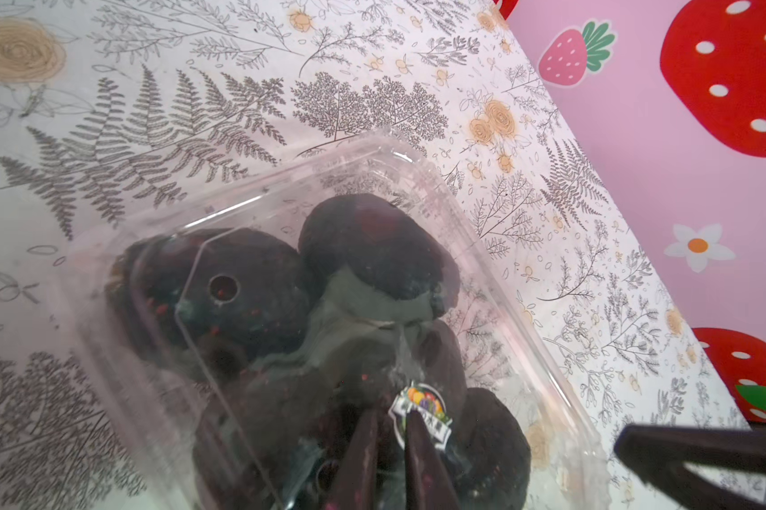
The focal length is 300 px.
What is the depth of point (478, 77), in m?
0.326
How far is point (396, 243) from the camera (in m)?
0.129
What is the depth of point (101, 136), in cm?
16.0
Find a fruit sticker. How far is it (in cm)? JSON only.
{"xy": [576, 52], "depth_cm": 38.5}
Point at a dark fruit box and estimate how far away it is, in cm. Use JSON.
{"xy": [209, 300], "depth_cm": 9.9}
